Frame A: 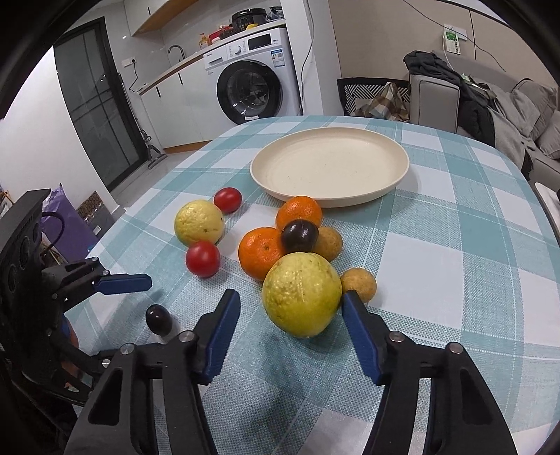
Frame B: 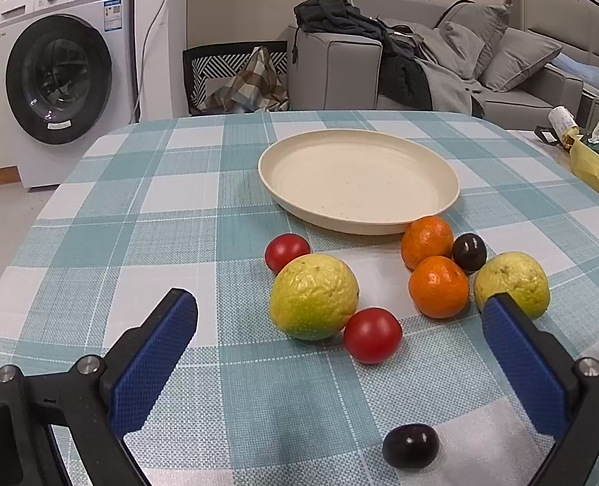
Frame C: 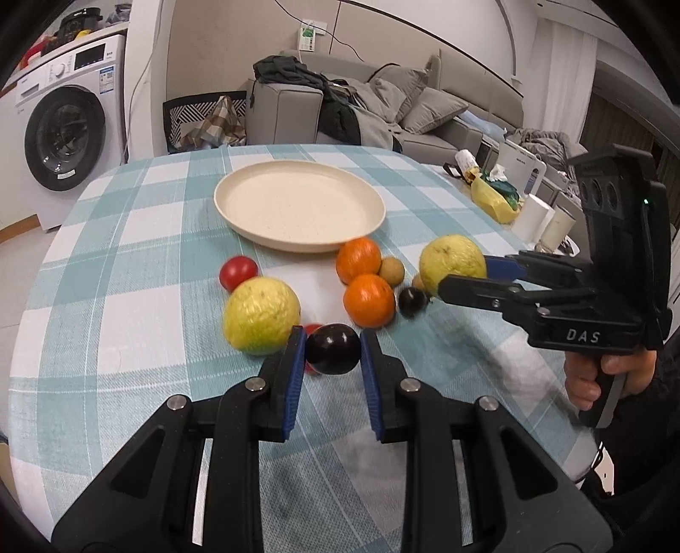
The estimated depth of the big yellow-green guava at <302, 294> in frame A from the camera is 11 cm.
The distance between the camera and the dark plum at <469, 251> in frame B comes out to 20 cm.
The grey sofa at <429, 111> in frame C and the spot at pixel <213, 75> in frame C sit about 131 cm from each other.
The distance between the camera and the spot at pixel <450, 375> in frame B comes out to 17 cm.
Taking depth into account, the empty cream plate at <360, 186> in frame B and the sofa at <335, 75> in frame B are 76 cm apart.
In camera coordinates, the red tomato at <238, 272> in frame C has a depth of 19 cm.
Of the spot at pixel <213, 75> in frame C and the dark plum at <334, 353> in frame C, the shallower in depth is the dark plum at <334, 353> in frame C.
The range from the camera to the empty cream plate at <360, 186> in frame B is 34 cm.
